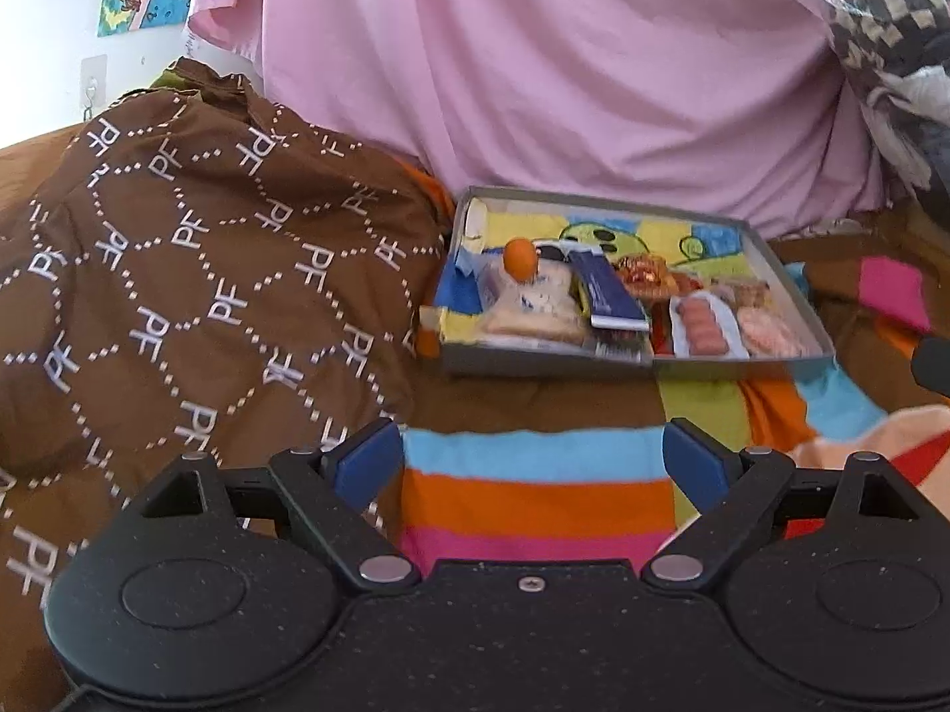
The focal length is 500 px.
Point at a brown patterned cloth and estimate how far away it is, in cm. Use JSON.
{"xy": [195, 260], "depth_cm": 30.4}
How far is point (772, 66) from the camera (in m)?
0.55
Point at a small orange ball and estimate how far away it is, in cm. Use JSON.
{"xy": [520, 257], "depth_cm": 42.6}
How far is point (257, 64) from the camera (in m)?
0.47
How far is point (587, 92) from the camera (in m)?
0.54
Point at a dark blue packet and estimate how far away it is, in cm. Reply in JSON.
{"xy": [608, 294], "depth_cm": 40.4}
